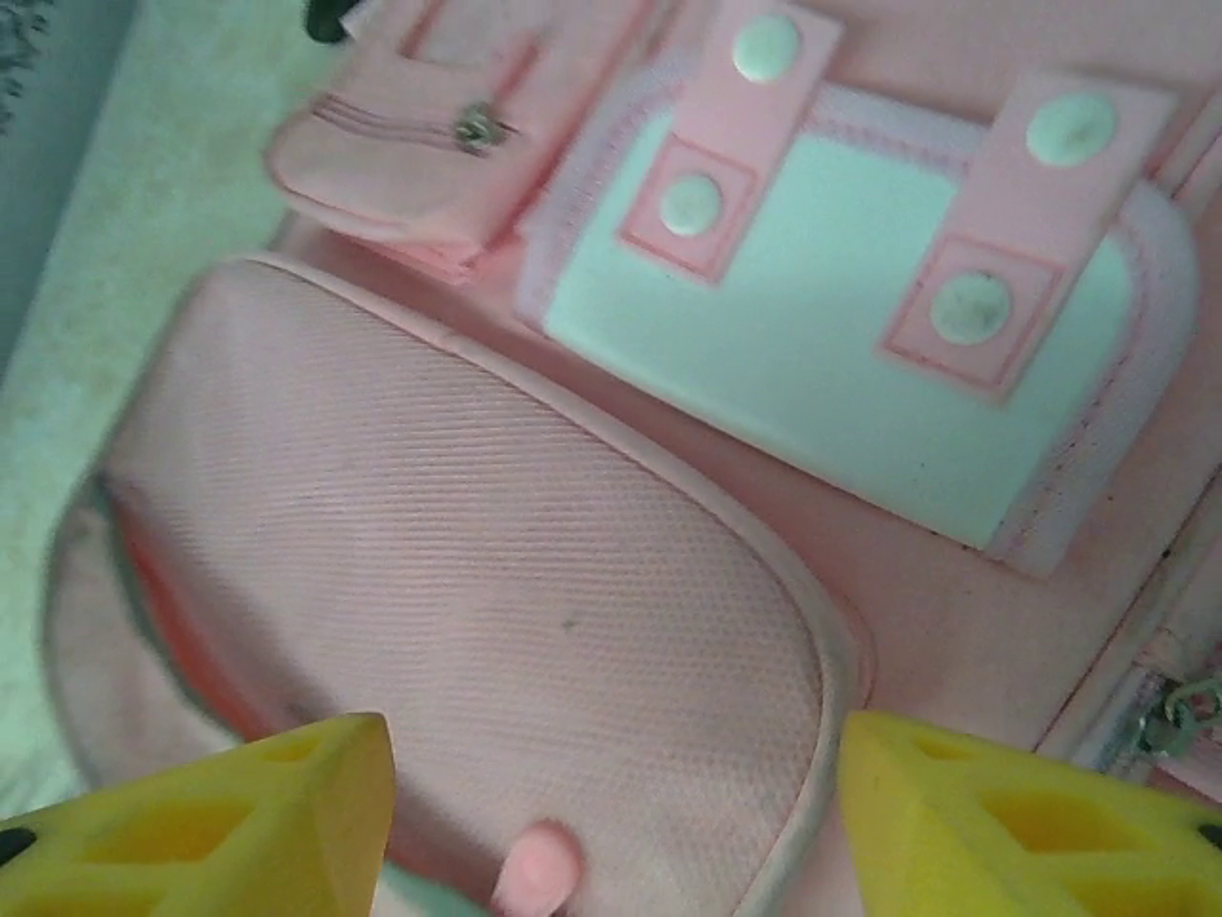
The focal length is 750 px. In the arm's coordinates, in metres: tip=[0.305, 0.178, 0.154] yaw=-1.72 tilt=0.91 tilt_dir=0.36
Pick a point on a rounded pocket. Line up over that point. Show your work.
Rounded pocket: pixel (478, 631)
Going straight down, the gripper lands at: (747, 737)
Error right in the image ~ -0.056 m
Error up in the image ~ 0.020 m
Image right, in the arm's axes = (cos(yaw), sin(yaw)) = (cos(-1.72), sin(-1.72)) = (-0.149, -0.989)
Image up, in the arm's axes = (-sin(yaw), cos(yaw)) = (0.989, -0.149)
Move = error right * image right + error up * image up = -0.056 * (-0.149, -0.989) + 0.020 * (0.989, -0.149) = (0.028, 0.052) m
Goal = tip + move = (0.305, 0.178) + (0.028, 0.052) = (0.333, 0.230) m
Distance to move = sqrt(0.028**2 + 0.052**2) = 0.059 m
Lined up before the move (within 0.02 m)? 0.059 >= 0.02, so no
